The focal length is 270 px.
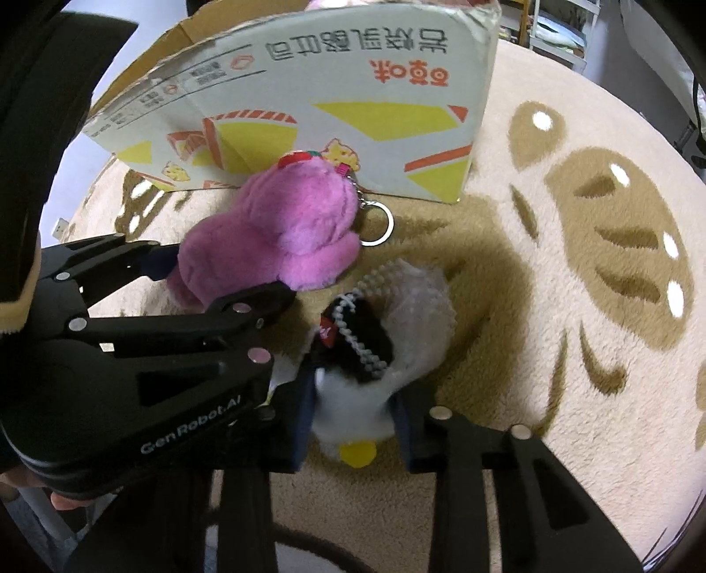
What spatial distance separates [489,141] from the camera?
0.468 ft

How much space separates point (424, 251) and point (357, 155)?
0.06 metres

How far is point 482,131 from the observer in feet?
0.48

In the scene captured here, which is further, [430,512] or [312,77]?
[430,512]

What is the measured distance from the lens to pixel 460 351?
118mm

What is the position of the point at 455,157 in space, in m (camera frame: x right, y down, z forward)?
(0.044, -0.058, 0.100)

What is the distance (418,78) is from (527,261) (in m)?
0.10

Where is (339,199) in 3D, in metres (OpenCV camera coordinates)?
(-0.005, -0.040, 0.111)

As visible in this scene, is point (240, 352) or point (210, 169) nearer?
point (240, 352)

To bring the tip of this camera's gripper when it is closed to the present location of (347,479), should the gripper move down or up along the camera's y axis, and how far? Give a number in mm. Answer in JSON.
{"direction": "down", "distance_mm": 56}

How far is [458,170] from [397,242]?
4.8cm

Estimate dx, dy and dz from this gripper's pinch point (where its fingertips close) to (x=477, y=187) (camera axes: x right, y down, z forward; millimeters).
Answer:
(70, -97, 6)

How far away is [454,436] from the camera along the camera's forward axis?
2.53 inches

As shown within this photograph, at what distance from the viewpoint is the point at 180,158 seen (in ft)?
0.44

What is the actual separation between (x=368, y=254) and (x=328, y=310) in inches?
1.78

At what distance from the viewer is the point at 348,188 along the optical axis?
11.6cm

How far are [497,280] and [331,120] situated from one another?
0.348 feet

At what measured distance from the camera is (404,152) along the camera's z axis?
10.6 cm

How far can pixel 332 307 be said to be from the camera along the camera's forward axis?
0.11 m

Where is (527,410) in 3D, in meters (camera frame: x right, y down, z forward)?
(0.083, 0.056, 0.102)

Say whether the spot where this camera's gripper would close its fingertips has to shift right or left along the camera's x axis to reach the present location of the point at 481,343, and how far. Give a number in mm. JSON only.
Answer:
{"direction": "right", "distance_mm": 60}

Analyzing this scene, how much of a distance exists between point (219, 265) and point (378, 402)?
0.281 feet

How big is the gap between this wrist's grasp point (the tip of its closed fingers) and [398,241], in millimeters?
67

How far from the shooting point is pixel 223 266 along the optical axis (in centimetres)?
10.8

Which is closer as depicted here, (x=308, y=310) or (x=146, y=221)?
(x=308, y=310)

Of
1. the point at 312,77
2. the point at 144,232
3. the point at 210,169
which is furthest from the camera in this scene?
the point at 144,232

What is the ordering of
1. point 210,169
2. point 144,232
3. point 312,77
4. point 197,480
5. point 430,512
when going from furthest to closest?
1. point 144,232
2. point 210,169
3. point 430,512
4. point 312,77
5. point 197,480
